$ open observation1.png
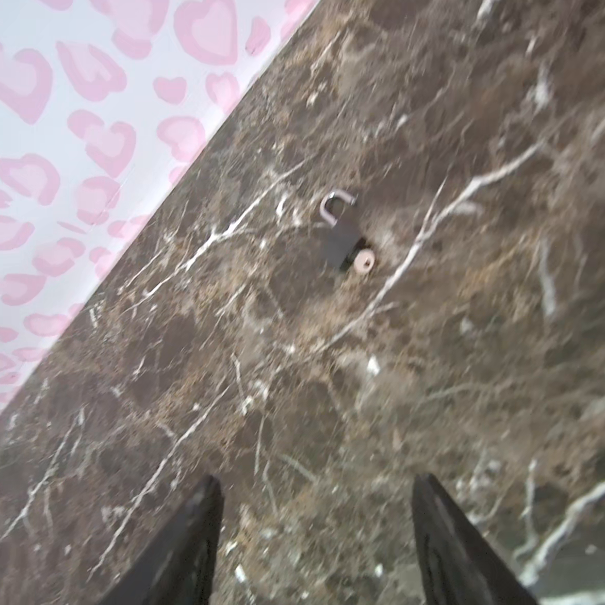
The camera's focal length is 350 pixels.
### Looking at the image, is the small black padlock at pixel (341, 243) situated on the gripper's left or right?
right

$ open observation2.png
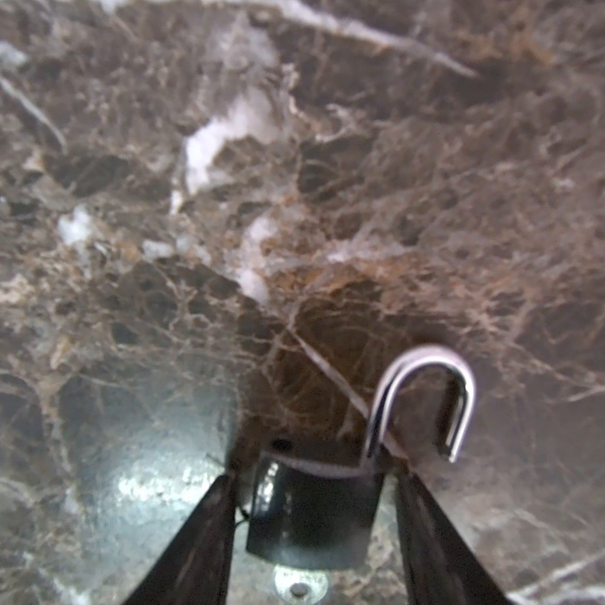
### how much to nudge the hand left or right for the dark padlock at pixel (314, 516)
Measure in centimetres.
right by 0.1 cm

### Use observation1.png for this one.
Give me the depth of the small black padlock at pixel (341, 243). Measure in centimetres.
27.6 cm

